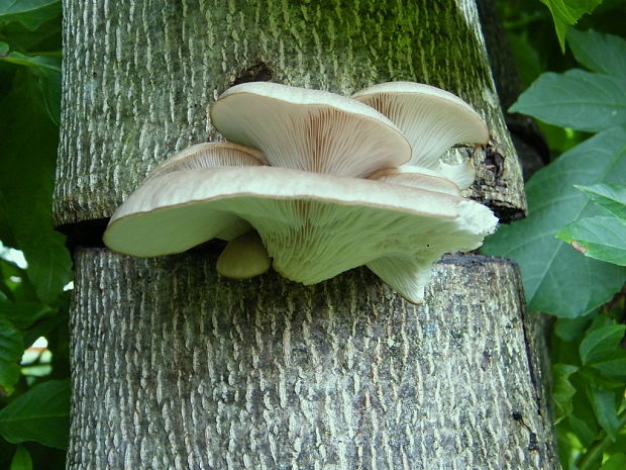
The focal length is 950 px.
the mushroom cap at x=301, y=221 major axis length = 5.3 in.
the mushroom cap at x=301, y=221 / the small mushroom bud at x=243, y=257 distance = 1.3 in.
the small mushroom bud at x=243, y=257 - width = 0.8 in.
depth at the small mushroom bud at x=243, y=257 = 14.6 in.
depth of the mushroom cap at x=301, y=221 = 13.7 in.
